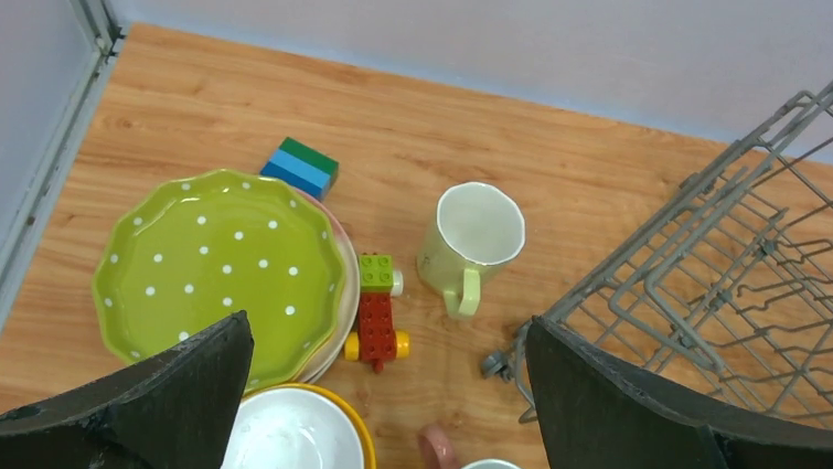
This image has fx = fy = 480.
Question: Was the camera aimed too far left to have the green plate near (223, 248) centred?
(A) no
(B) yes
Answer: A

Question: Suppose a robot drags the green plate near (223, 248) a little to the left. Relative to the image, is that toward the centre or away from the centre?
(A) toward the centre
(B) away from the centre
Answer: B

